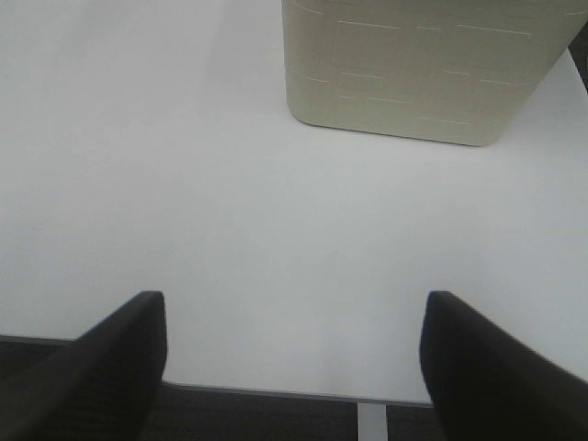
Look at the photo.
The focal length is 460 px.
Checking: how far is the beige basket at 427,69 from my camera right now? Looks like 34 cm.
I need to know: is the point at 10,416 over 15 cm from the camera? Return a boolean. false
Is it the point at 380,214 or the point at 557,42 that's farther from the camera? The point at 380,214 is farther.
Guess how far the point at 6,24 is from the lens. Roughly 51 cm.
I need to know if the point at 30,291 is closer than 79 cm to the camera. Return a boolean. true
